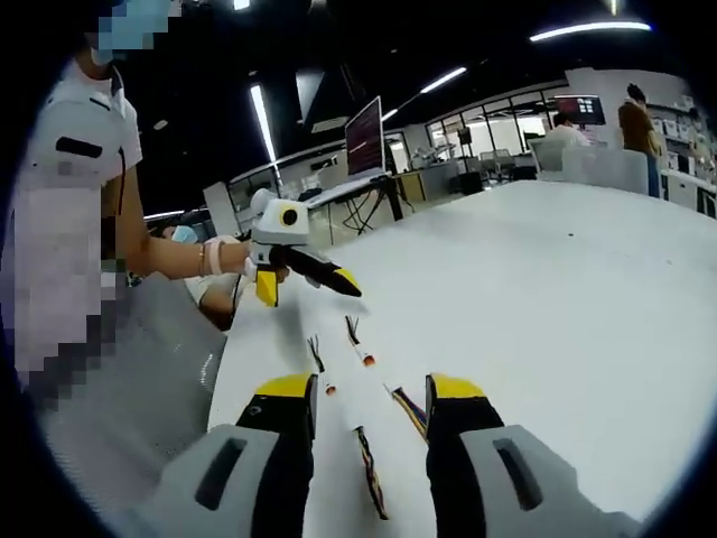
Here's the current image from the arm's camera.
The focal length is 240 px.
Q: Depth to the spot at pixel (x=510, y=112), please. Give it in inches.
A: Around 147 in
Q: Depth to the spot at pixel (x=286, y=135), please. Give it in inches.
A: Around 175 in
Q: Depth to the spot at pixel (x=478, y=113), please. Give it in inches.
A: Around 176 in
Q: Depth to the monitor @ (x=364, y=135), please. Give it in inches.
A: Around 27 in
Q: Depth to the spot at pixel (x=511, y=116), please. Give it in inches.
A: Around 148 in
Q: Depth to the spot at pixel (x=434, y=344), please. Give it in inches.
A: Around 8 in
